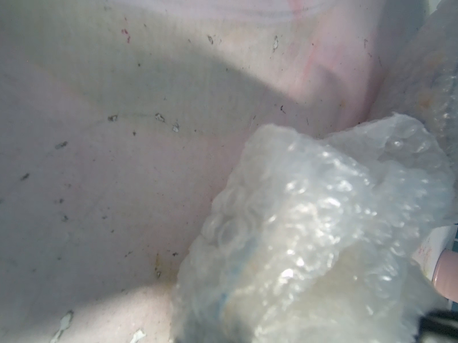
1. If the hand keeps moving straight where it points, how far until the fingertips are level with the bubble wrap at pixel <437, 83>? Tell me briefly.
Still 9.2 cm.
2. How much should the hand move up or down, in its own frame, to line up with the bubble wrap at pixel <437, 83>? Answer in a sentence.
It's 8.5 cm up.
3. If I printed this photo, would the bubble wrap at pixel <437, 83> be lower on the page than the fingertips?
No.
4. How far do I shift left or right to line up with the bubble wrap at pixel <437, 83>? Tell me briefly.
Looks like 16.4 cm to the right.
